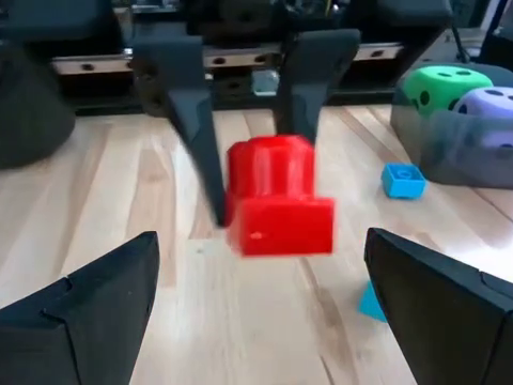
Along the gripper's pointing direction, how far is the fingertip plane from the blue brick at (x=404, y=182)? In centimeters, please. -> 22.8
How much do the fingers need to go left or right to get in line with the blue brick at (x=404, y=182)? In centimeters, please. Positive means right. -> 15.5
